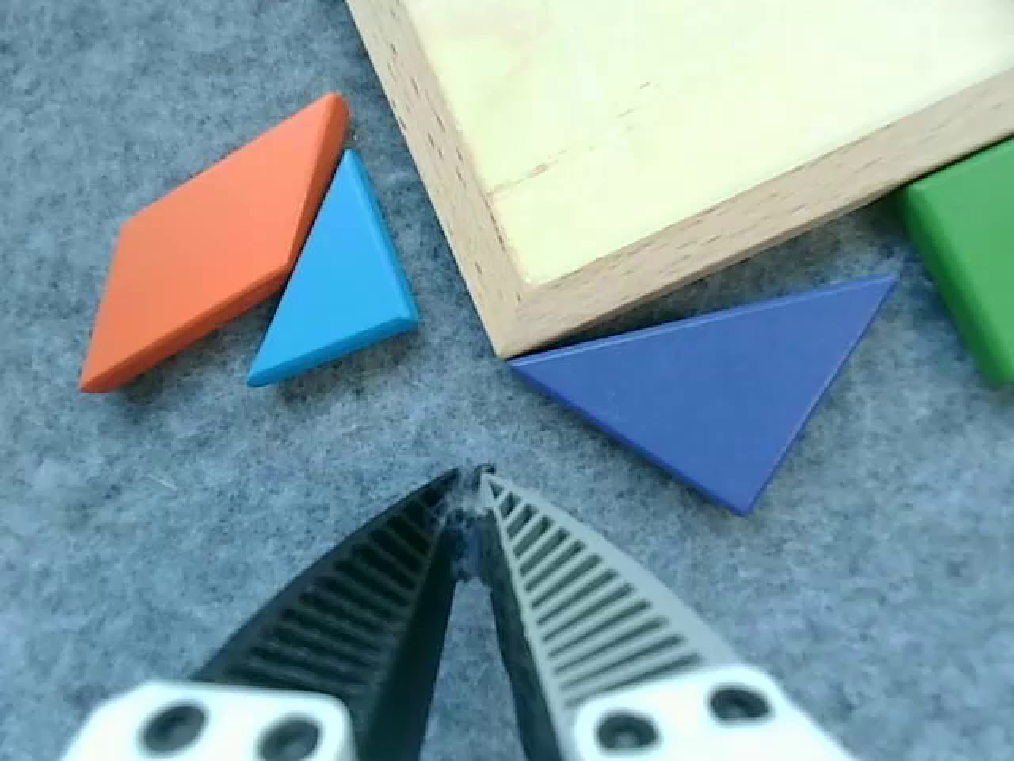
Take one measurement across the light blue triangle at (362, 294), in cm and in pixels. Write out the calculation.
Actual size ≈ 2.6 cm
Endpoints: (295, 265), (419, 319)
Size in pixels = √((419 - 295)² + (319 - 265)²) = 135 px
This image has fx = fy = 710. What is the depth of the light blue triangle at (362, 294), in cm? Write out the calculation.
Distance from the camera = focal length · actual size / size in pixels = 710 · 2.6 / 135 = 13.7 cm
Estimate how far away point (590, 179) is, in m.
0.130
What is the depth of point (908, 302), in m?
0.124
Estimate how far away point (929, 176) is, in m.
0.116
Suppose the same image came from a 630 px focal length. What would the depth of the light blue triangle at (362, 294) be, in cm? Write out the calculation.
Distance from the camera = focal length · actual size / size in pixels = 630 · 2.6 / 135 = 12.1 cm
